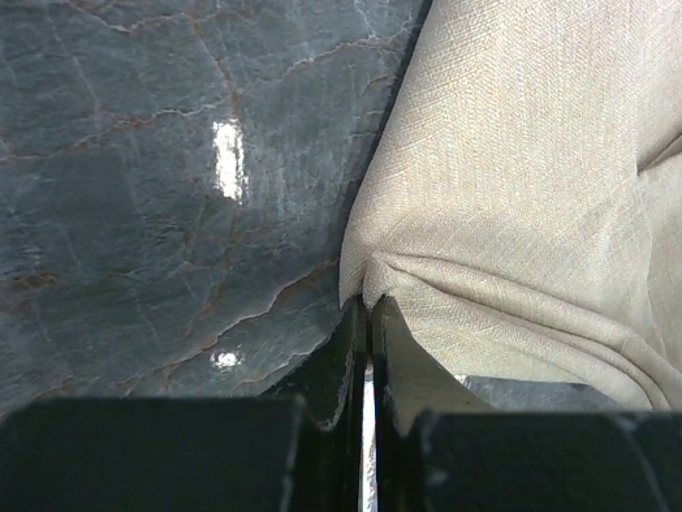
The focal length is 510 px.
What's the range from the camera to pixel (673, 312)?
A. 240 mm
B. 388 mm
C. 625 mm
A
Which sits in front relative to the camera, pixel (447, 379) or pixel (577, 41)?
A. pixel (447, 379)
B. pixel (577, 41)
A
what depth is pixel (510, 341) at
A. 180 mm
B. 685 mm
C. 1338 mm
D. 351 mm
A
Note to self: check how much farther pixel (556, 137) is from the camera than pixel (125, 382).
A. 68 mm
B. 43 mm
B
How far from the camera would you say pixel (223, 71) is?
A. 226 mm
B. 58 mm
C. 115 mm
C
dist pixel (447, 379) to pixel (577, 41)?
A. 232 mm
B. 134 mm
B
